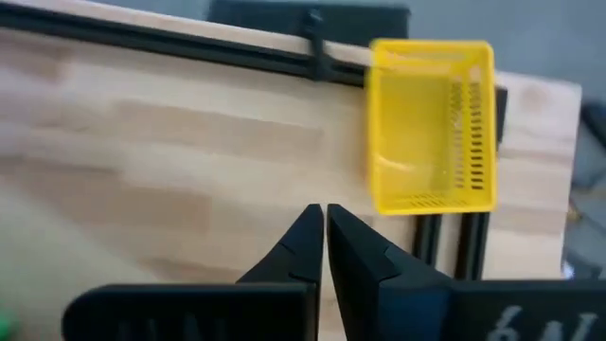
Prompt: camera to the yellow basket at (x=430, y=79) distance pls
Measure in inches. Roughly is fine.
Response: The camera is 14 inches from the yellow basket at (x=430, y=79).

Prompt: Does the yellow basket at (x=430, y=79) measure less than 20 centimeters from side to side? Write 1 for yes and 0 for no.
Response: 1

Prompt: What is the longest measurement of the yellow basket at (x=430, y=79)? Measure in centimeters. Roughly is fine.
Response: My estimate is 17 centimeters.

